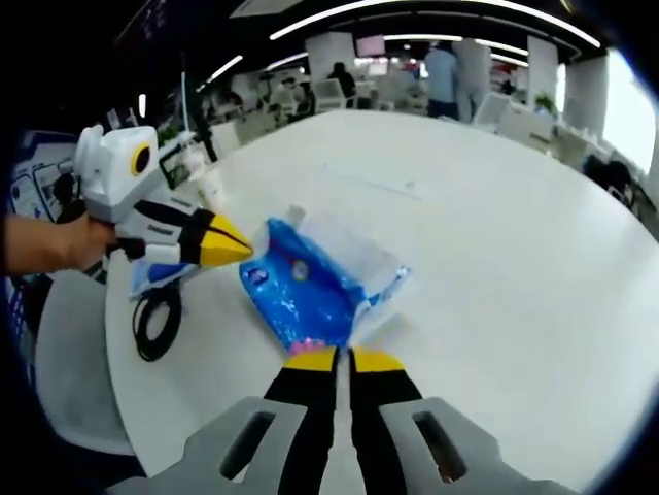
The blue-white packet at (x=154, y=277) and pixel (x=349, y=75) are 3348 millimeters apart.
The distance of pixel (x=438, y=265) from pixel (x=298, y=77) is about 4816 millimeters.
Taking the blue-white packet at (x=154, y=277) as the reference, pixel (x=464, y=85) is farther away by 1210 millimeters.
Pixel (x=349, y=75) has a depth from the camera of 2388 millimeters.
